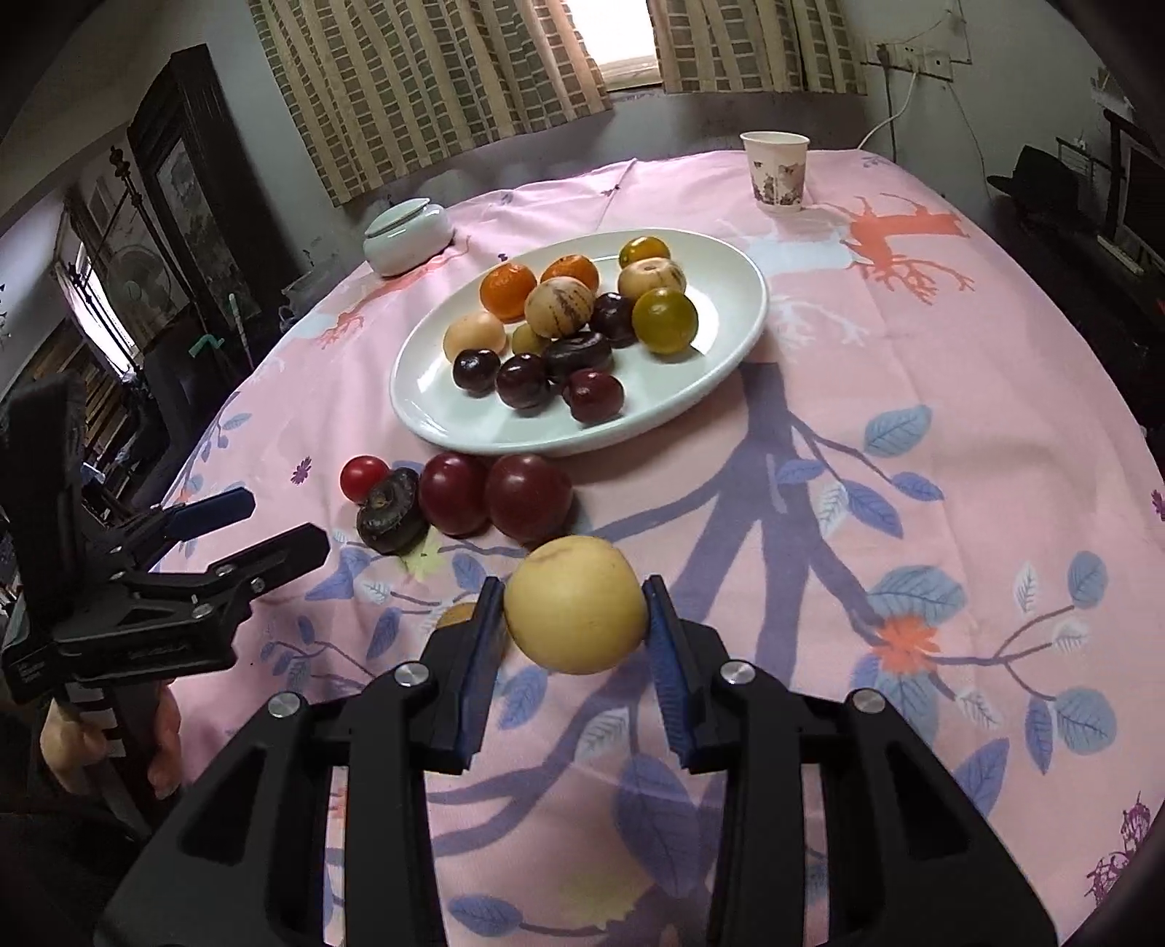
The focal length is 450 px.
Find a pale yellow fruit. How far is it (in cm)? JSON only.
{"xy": [576, 602], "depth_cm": 10.5}
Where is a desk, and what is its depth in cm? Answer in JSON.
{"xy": [910, 408], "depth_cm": 18.3}
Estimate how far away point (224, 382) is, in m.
1.499
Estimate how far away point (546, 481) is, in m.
0.192
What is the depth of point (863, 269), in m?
0.264
